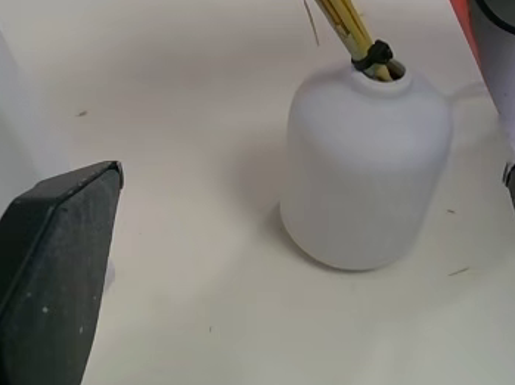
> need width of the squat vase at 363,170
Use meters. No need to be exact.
Maybe 0.06 m.
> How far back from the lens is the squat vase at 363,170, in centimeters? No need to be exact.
Approximately 23 cm.
